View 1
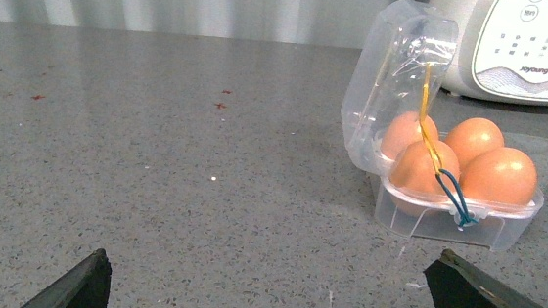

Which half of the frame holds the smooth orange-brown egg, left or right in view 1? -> right
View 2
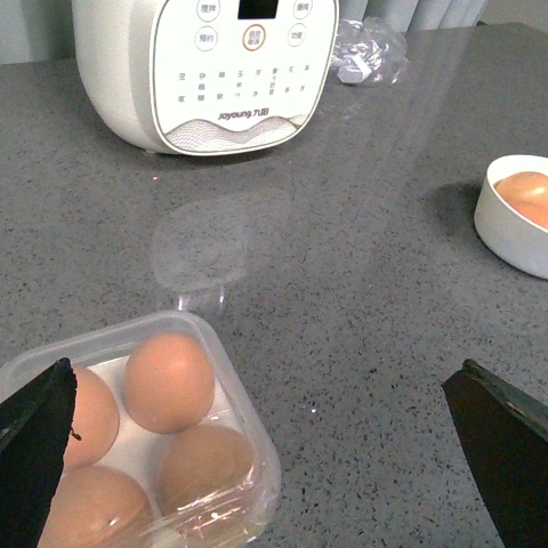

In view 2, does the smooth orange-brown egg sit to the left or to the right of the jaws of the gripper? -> left
